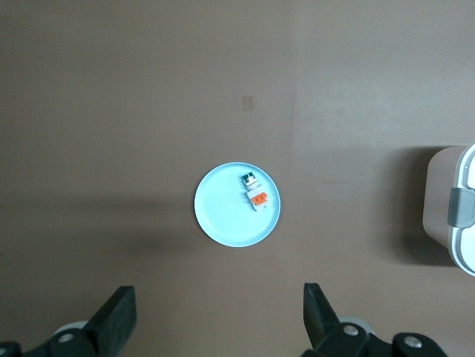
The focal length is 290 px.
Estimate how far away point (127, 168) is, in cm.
63.0
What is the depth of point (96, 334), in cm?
11.3
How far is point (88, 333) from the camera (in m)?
0.11
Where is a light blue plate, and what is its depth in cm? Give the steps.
Location: (223, 211)
Edges: (194, 204), (280, 204)
Apparent size = 280 - 194 = 86 px
Physical size ~ 18.5 cm
Depth = focal length * physical size / apparent size = 290 * 18.5 / 86 = 62.4 cm
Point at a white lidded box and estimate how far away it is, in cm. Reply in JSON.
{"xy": [459, 211], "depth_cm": 46.7}
